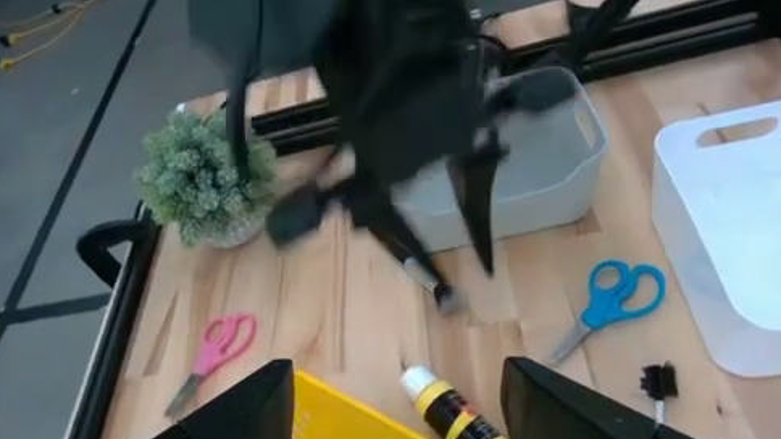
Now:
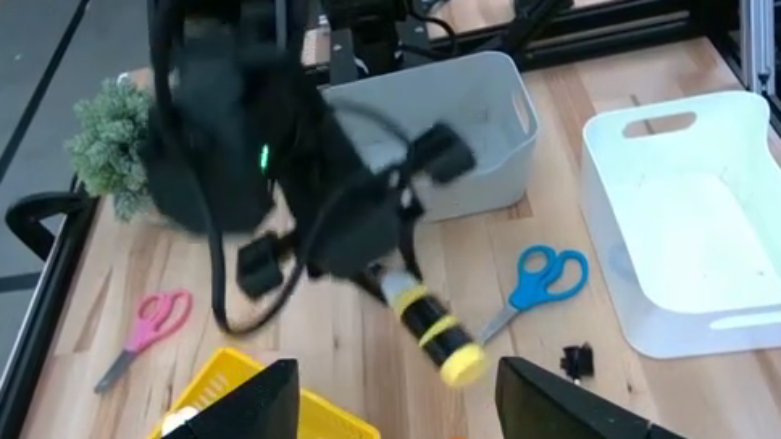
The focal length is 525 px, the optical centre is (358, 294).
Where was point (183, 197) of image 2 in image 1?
moved
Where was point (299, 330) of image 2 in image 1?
[365, 350]
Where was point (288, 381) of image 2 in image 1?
on the gripper
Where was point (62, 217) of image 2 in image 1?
[128, 244]
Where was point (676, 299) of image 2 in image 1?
[769, 314]
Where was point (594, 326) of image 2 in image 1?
[676, 345]
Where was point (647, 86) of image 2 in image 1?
[715, 93]
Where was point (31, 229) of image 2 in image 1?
[99, 258]
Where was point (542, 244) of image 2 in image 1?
[614, 259]
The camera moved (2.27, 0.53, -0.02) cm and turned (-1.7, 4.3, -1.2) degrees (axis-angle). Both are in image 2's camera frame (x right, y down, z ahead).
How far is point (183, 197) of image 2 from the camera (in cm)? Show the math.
In image 1: it moved, so can't triangulate
Depth by eye ≈ 25.2 cm
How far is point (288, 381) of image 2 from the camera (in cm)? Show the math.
In image 1: it moves with the camera, so can't triangulate
Depth by eye ≈ 9.2 cm
